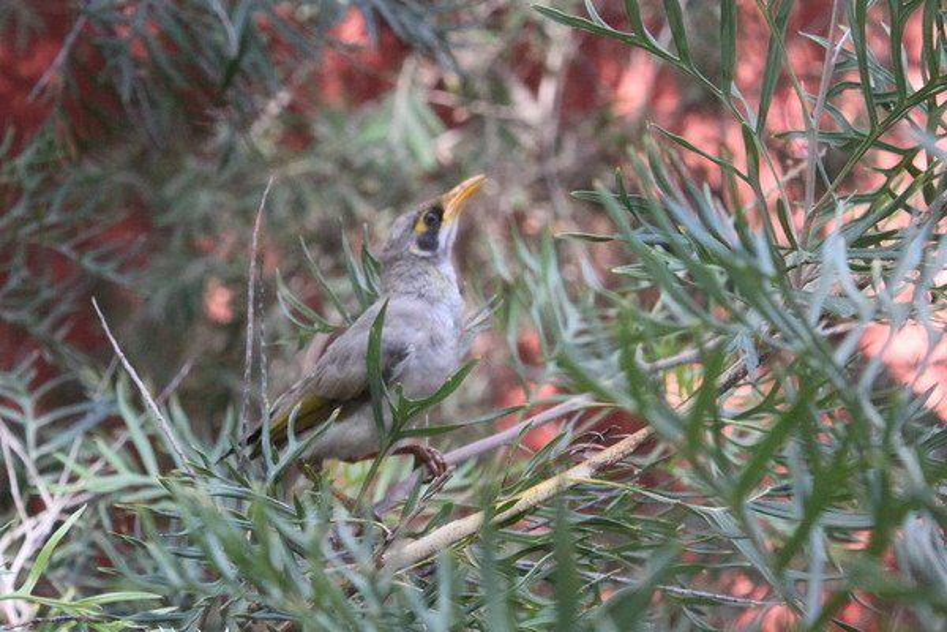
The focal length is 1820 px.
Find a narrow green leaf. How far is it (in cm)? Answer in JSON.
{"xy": [48, 552], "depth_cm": 61.8}
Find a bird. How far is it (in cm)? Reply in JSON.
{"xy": [400, 346], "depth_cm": 87.0}
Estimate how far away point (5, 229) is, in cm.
102.8
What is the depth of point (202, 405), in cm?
126.3
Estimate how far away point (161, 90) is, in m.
1.109
